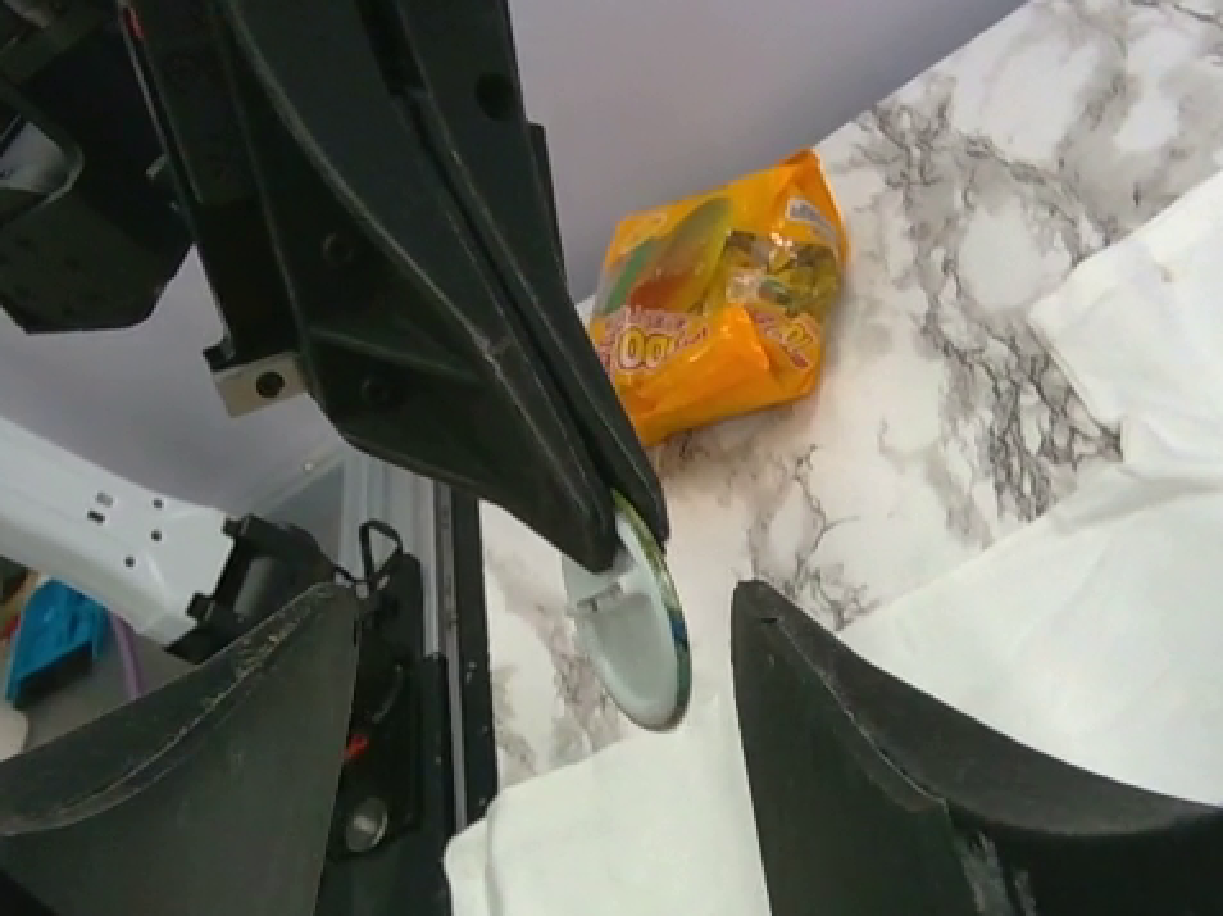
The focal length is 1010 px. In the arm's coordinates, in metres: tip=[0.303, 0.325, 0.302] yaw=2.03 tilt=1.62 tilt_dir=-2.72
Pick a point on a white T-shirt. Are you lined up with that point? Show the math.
White T-shirt: at (1180, 632)
Going straight down, the gripper lands at: (635, 687)
Error right in the picture ≈ 0.089 m
Error up in the picture ≈ 0.120 m
Picture right, in the arm's axes = (cos(yaw), sin(yaw)) = (cos(2.03), sin(2.03)) = (-0.443, 0.896)
Picture up, in the arm's axes = (-sin(yaw), cos(yaw)) = (-0.896, -0.443)
Move = error right · picture right + error up · picture up = 0.089 · (-0.443, 0.896) + 0.120 · (-0.896, -0.443) = (-0.147, 0.027) m
Goal = tip + move = (0.303, 0.325) + (-0.147, 0.027) = (0.156, 0.352) m
Length of the move = √((-0.147)² + 0.027²) = 0.149 m
Lined up (within 0.02 m)? 0.149 ≥ 0.02, so no
